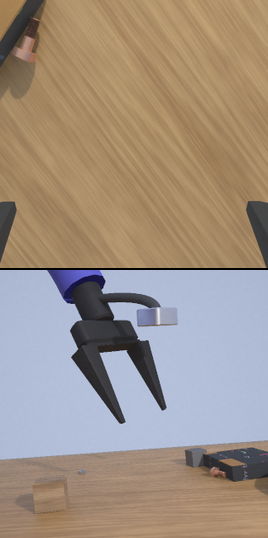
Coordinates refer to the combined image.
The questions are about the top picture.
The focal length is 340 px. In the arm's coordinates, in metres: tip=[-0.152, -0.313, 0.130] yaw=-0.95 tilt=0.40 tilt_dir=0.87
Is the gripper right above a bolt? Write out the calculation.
Bolt: at (27, 43)
Going straight down, the gripper lands at: (144, 148)
Gap right in the picture ≈ -0.075 m
Gap up in the picture ≈ 0.070 m
Picture right, in the arm's axes = (cos(yaw), sin(yaw)) = (cos(-0.95), sin(-0.95)) = (0.582, -0.813)
Picture up, in the arm's axes = (-sin(yaw), cos(yaw)) = (0.813, 0.582)
Move = gap right × picture right + gap up × picture up = -0.075 × (0.582, -0.813) + 0.070 × (0.813, 0.582) = (0.013, 0.102) m
New position = tip + move = (-0.152, -0.313) + (0.013, 0.102) = (-0.139, -0.211) m
Distance to move = √(0.013² + 0.102²) = 0.103 m
Lined up (within 0.02 m)? 0.103 ≥ 0.02, so no
